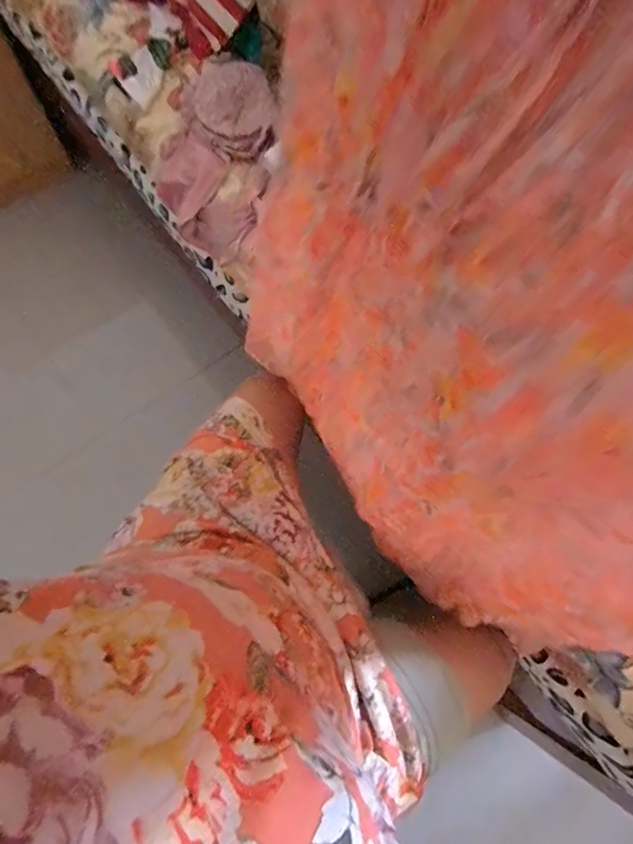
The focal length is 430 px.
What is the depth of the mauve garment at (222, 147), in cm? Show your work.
Edges: (251, 62), (190, 244)
Physical size: about 29.0 cm
Size in the image = sqrt((251 - 190)^2 + (244 - 62)^2) = 192 px
Distance from the camera = focal length * physical size / size in the image = 430 * 29.0 / 192 = 64.9 cm
